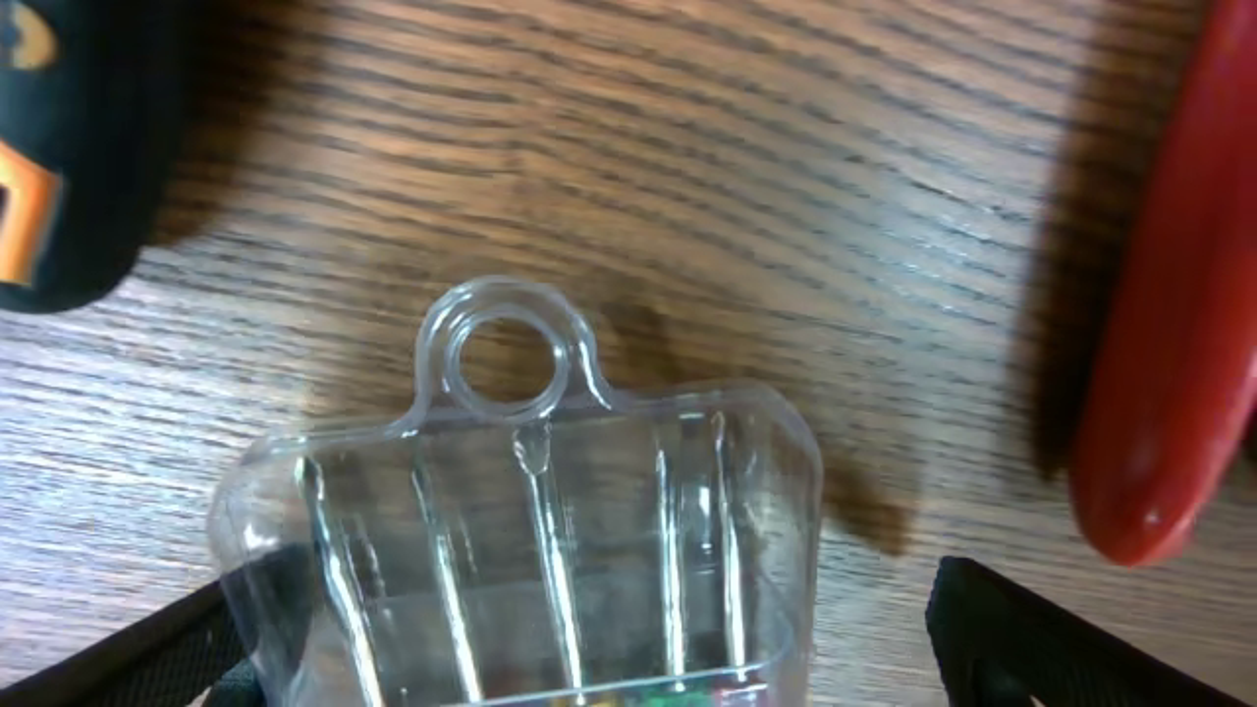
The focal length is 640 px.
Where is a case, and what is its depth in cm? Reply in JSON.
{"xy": [531, 511], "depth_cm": 9.0}
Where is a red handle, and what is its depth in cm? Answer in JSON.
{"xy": [1179, 295], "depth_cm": 7.6}
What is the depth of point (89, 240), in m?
0.062
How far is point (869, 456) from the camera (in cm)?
9.7
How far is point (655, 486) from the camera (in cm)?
9.2
